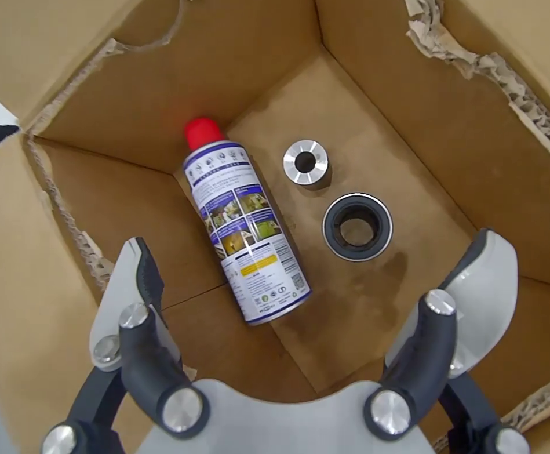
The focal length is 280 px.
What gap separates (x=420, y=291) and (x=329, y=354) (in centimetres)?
10.9

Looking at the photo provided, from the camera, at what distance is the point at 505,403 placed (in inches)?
4.74

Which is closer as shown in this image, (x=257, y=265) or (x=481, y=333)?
(x=481, y=333)

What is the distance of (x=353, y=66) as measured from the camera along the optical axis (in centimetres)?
24.5

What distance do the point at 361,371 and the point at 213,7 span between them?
324 millimetres

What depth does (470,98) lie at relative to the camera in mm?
130

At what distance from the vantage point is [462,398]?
0.231ft

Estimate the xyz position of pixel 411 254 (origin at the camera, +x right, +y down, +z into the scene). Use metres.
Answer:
(0.127, 0.027, 0.252)

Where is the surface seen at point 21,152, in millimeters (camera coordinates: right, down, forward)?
(-162, -47, 178)

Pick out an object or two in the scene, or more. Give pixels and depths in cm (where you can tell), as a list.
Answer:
- spray can (245, 227): 23.3 cm
- metal ring (303, 162)

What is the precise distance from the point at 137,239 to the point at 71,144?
15.3 centimetres

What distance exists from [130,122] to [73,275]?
12.8cm

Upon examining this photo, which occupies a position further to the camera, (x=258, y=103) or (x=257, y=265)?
(x=258, y=103)

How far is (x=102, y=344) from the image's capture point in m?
0.085

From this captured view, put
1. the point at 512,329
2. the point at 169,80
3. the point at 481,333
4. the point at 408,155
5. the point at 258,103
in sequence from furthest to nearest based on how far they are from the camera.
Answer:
the point at 258,103
the point at 408,155
the point at 169,80
the point at 512,329
the point at 481,333

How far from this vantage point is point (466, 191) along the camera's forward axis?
0.677ft

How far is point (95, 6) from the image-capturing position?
15.7 centimetres

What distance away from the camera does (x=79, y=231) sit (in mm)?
172
